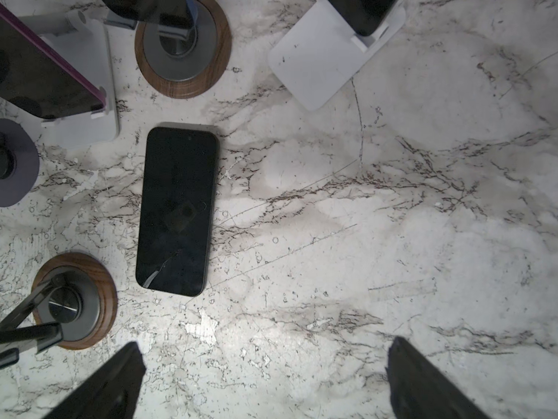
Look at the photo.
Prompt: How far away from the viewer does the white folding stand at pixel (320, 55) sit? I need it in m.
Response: It's about 0.218 metres away.

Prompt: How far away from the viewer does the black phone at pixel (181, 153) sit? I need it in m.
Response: It's about 0.235 metres away.

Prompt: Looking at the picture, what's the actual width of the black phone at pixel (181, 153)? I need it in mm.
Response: Looks like 71 millimetres.

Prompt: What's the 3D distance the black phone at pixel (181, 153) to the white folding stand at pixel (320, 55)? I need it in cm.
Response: Roughly 14.9 centimetres.

